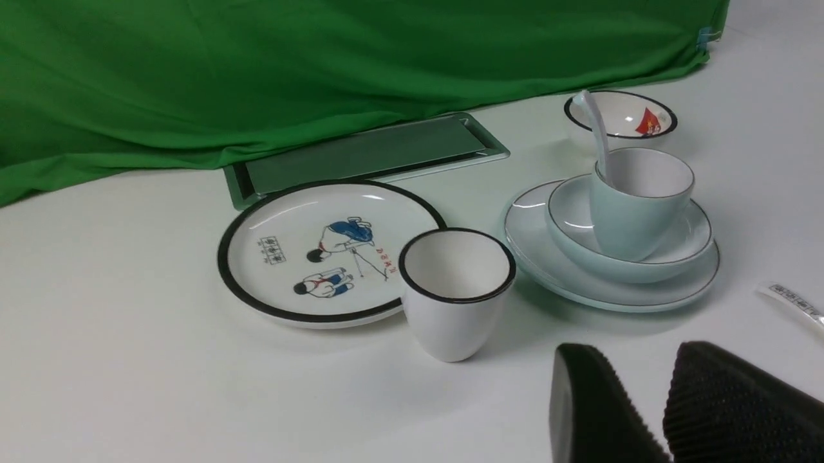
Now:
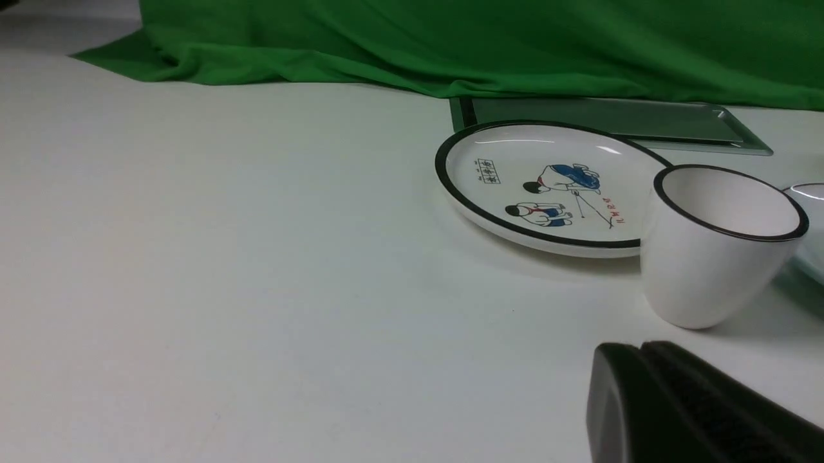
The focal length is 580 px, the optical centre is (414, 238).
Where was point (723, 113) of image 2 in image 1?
[468, 120]
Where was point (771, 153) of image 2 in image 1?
[508, 154]
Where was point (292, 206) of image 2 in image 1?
[85, 350]
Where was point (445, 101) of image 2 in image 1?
[220, 171]
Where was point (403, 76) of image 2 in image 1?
[170, 156]
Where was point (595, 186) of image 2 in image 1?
[369, 238]
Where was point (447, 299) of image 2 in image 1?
[257, 405]
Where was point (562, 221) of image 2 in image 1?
[345, 286]
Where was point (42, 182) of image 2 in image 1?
out of view
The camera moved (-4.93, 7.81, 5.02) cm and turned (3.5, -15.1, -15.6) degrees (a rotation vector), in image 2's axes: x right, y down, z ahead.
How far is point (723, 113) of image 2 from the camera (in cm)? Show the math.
In image 1: (468, 120)
Lens distortion: small
Without the rotation = (468, 120) rotated by (-3.5, 15.1, 15.6) degrees = (654, 191)
Disparity in y = 191 − 113 = 78 px
Pixels from centre = 191 − 238 = -47 px
Depth = (focal length × move down − pixels from centre × move ahead) / disparity = (580 × 7.81 − (-47) × 5.02) / 78 = (4529.8 − (-235.94)) / 78 = 4765.74 / 78 = 61.1 cm
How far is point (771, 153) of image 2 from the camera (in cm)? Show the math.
In image 1: (508, 154)
Lens distortion: small
Without the rotation = (508, 154) rotated by (-3.5, 15.1, 15.6) degrees = (690, 236)
Disparity in y = 236 − 153 = 83 px
Pixels from centre = 236 − 238 = -2 px
Depth = (focal length × move down − pixels from centre × move ahead) / disparity = (580 × 7.81 − (-2) × 5.02) / 83 = (4529.8 − (-10.04)) / 83 = 4539.84 / 83 = 54.7 cm
